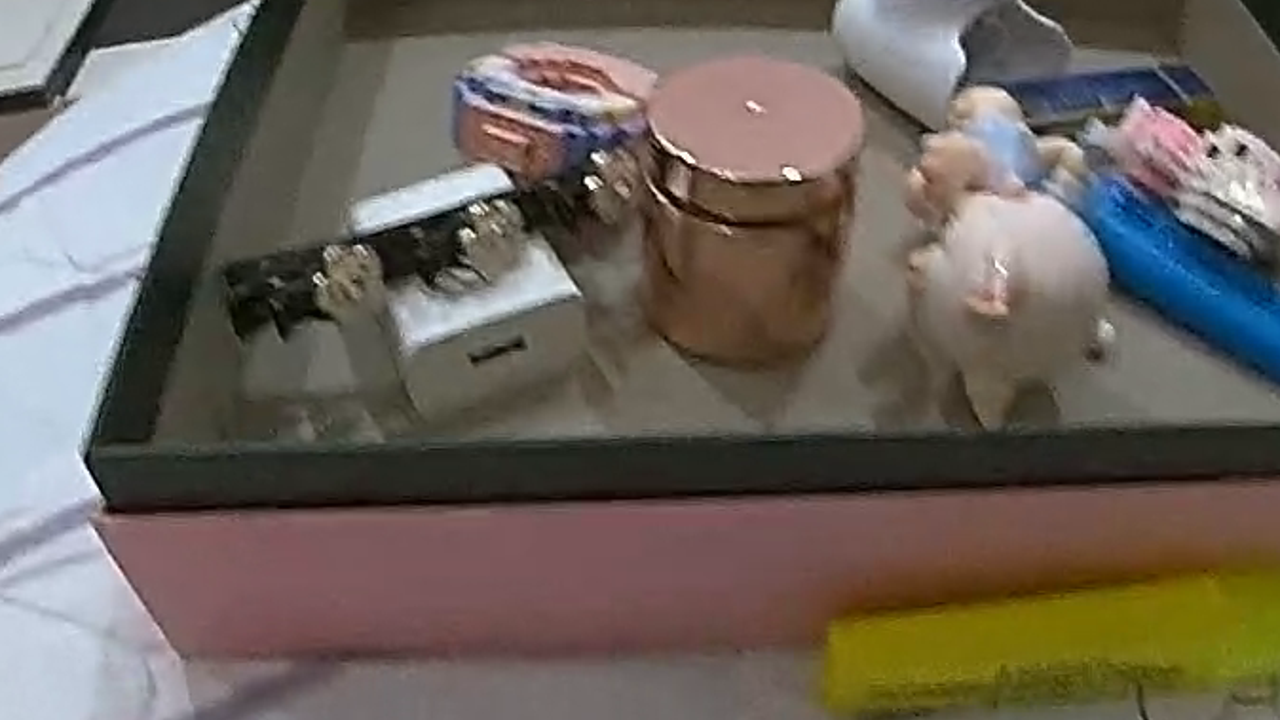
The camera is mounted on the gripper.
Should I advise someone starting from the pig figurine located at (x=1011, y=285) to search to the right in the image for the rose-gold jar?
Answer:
no
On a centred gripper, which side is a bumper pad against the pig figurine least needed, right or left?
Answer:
left
